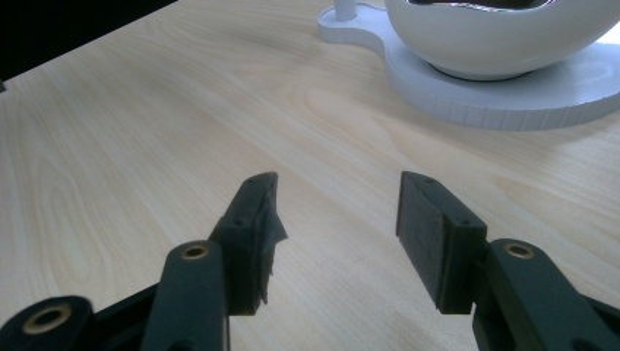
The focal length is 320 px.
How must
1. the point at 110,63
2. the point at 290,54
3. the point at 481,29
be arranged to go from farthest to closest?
the point at 110,63, the point at 290,54, the point at 481,29

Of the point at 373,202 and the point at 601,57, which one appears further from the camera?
the point at 601,57

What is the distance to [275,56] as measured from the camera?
31.1 centimetres

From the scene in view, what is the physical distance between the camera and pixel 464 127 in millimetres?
199

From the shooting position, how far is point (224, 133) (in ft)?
0.795

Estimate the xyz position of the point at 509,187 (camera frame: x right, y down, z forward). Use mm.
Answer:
(104, 7, 164)

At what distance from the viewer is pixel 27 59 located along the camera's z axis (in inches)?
19.16

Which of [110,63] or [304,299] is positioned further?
[110,63]

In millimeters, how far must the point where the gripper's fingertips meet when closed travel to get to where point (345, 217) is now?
62

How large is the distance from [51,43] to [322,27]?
0.457 m

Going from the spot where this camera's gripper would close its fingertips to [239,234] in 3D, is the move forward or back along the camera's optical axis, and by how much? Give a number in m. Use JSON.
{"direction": "back", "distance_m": 0.042}

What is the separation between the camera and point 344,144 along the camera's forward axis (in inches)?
8.25

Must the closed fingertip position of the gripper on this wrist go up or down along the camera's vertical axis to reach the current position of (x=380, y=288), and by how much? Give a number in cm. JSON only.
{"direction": "down", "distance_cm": 4.4}

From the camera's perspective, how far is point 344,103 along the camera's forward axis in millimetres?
239

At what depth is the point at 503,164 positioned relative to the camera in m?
0.175

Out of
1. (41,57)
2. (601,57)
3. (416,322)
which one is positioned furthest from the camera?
(41,57)

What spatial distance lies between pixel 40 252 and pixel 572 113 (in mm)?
328

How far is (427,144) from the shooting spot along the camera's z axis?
0.196m

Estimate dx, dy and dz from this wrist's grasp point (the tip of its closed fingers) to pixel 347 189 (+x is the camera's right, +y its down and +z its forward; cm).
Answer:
(1.3, 0.2, 7.2)

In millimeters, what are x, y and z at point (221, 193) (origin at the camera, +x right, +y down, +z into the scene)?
(-55, 12, 201)

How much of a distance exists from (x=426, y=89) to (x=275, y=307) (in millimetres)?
163

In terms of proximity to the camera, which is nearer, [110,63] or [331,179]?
[331,179]

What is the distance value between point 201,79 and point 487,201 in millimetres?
266

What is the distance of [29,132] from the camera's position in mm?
299

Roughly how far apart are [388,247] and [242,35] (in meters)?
0.302

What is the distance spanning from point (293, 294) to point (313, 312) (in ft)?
0.042

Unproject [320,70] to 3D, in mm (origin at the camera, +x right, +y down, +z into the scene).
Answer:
(10, -91, 277)
